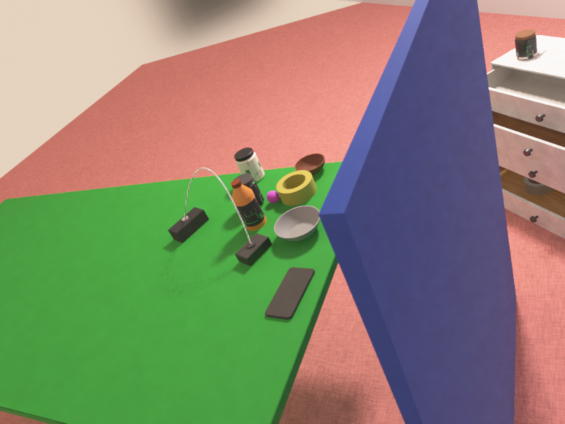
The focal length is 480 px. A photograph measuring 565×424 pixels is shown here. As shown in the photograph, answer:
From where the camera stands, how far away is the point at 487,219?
3.497 ft

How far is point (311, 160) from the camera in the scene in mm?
1583

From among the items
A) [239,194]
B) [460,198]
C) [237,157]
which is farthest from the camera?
[237,157]

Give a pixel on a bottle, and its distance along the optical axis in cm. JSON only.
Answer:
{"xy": [247, 205], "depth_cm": 136.6}

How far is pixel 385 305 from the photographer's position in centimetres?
40.6

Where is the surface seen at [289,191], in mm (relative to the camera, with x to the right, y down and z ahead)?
(20, -60, 1422)

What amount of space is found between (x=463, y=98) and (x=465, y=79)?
2.02 inches

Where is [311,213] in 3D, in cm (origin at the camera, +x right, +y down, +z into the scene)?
(8.2, 0.3, 133.7)

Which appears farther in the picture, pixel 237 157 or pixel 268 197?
pixel 237 157

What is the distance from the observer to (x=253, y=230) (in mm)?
1417

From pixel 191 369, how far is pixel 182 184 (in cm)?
90.7

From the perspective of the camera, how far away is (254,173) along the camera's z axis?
63.54 inches

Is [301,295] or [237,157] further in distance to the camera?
[237,157]

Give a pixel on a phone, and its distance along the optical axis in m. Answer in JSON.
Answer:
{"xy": [289, 293], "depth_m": 1.140}

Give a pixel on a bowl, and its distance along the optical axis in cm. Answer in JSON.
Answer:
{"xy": [297, 223], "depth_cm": 135.4}

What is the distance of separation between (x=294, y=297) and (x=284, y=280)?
7.1 centimetres

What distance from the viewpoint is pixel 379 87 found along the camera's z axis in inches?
18.69

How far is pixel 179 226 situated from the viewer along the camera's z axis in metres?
1.507

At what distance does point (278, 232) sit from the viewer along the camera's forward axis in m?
1.313

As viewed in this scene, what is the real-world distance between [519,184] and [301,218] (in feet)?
4.128
